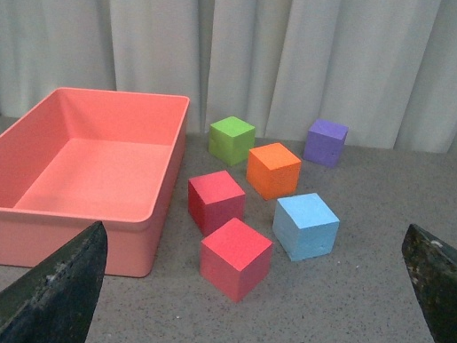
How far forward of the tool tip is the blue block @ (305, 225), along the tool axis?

Estimated 26.0 cm.

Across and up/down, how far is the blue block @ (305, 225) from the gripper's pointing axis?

The in-plane displacement from the gripper axis to the blue block @ (305, 225) amounts to 9.5 cm right and 20.6 cm down.

